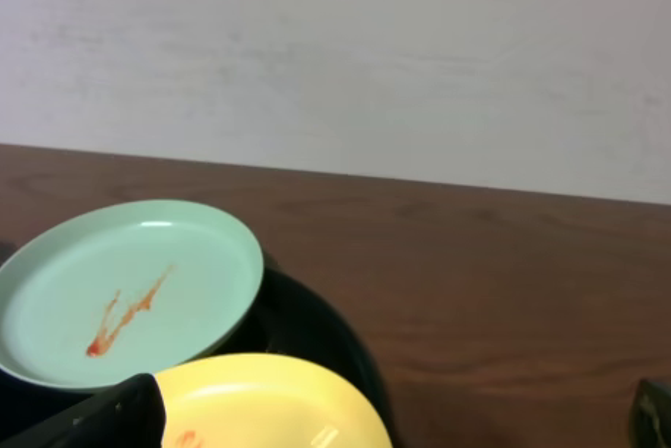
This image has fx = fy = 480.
What's the left-right and up-down distance between where the gripper is pointing and the pale yellow plate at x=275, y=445 (millimeters)? Reply in plain English. Needs 62 millimetres left and 132 millimetres down to point at the pale yellow plate.
If we only count the gripper's forward direction, how far is the pale yellow plate from the fingertips (millimeters)? Reply in plain English. 114 millimetres ahead.
